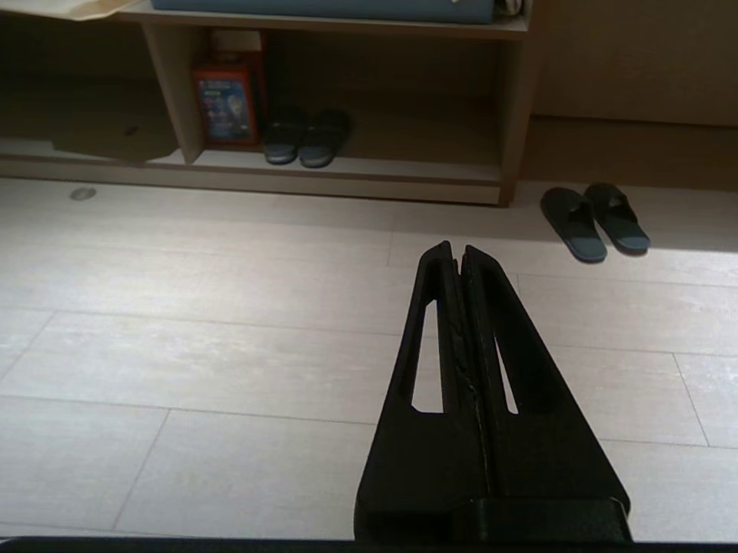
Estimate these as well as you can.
Need depth of point (487, 197) from the camera.
a: 0.67 m
b: 0.19 m
c: 1.23 m
d: 0.36 m
=> c
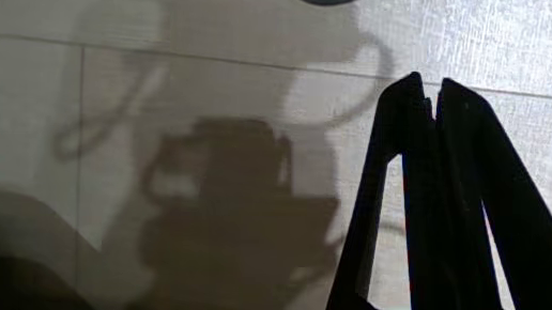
Need depth of point (45, 76) from the camera.
a: 0.53 m
b: 0.33 m
=> a
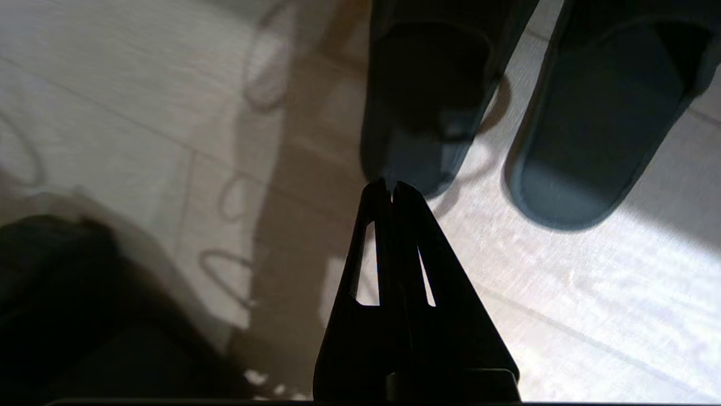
Need depth of point (167, 34) from the camera.
a: 0.16 m
b: 0.29 m
=> b
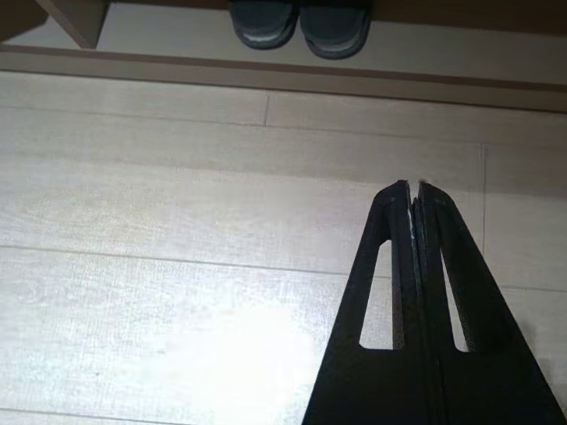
Need depth of point (360, 165) from the camera.
a: 0.69 m
b: 0.49 m
=> a
